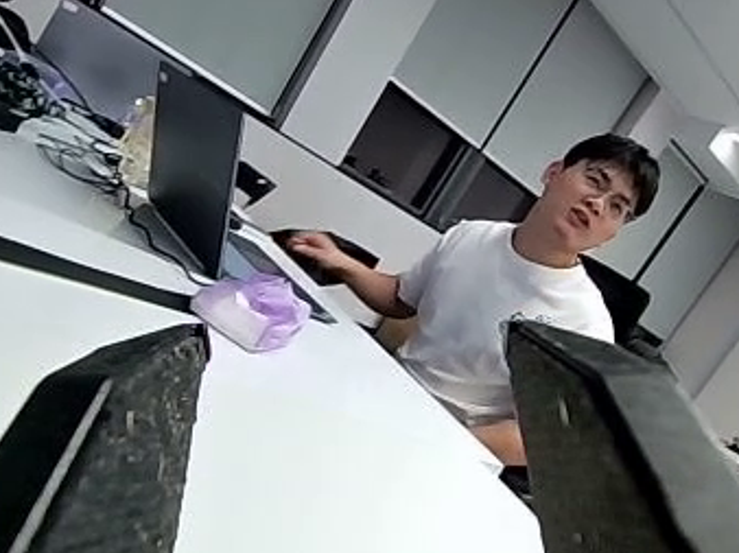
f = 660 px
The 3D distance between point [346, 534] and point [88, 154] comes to 0.906m.
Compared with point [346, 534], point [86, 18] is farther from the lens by 0.976m.
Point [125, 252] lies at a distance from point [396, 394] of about 0.401m.
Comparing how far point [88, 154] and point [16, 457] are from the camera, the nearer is point [16, 457].
